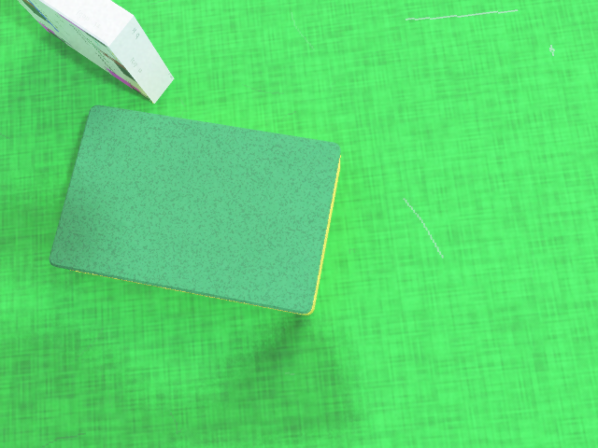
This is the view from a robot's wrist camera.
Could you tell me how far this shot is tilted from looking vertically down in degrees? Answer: 11
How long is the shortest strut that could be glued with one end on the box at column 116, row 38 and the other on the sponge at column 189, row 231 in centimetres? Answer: 1.4
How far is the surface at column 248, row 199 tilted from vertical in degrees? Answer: 90
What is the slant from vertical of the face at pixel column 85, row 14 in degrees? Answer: 90
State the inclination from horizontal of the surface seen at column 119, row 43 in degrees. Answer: 90
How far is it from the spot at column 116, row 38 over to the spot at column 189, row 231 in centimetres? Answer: 8.0
